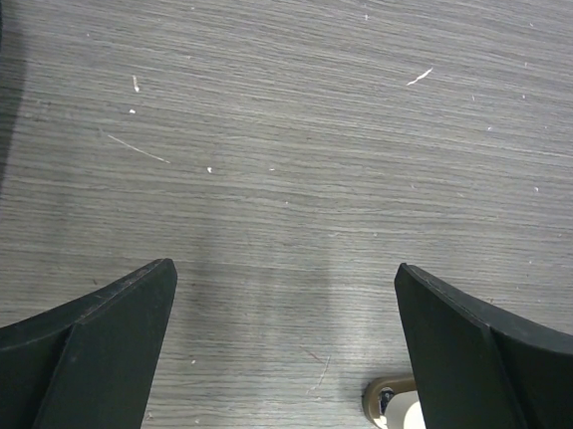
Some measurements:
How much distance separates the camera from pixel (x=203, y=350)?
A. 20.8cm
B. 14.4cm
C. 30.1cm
A. 20.8cm
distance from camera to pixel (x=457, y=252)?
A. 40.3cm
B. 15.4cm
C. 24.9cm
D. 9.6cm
C. 24.9cm
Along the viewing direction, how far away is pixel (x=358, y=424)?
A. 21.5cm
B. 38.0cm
A. 21.5cm
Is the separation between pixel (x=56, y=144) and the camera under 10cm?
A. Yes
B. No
B. No
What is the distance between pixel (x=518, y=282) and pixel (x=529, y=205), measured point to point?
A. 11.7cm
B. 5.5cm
B. 5.5cm
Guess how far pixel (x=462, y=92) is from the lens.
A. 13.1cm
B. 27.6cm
B. 27.6cm
